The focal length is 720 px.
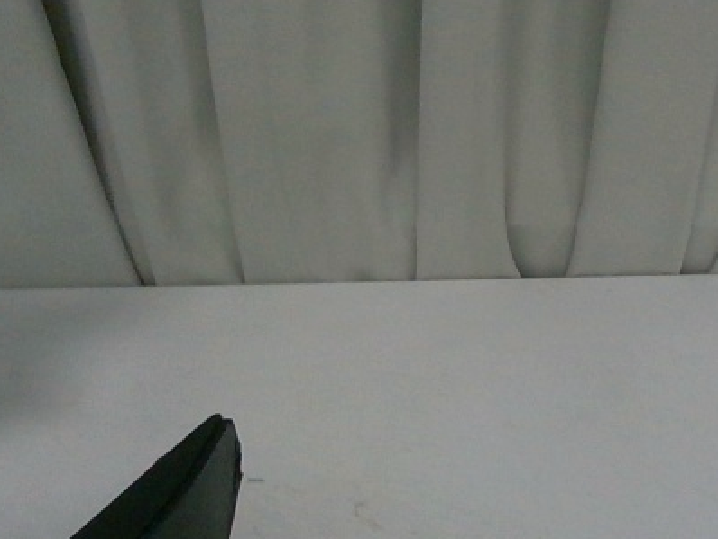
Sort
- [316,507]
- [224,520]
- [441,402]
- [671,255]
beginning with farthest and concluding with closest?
[671,255] > [441,402] > [316,507] > [224,520]

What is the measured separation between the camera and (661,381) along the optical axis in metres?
0.487

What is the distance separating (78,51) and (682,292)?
496 millimetres

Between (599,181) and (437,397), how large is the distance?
0.665 feet

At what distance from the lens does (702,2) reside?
430 millimetres

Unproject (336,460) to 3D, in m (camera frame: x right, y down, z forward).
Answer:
(-0.013, 0.118, 0.449)

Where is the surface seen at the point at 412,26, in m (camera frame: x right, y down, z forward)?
(0.036, -0.164, 0.481)

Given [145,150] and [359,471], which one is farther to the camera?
[145,150]

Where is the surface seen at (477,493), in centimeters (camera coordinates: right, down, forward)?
(7.0, 13.1, 41.7)

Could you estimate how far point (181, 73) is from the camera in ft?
1.673

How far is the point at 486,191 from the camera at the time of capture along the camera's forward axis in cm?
53.7

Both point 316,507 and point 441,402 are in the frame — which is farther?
point 441,402

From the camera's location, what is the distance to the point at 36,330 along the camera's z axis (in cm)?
58.4

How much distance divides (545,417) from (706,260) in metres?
0.232

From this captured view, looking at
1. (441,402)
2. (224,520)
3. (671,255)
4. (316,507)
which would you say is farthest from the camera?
(671,255)

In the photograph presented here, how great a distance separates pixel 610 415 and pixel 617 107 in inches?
8.31

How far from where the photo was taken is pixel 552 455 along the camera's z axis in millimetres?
437

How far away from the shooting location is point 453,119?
49.6 centimetres

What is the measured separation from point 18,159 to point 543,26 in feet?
1.270

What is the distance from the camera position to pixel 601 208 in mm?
542

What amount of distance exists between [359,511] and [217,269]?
27.1 cm

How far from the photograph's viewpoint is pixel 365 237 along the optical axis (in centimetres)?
58.2

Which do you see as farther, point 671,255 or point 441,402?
point 671,255
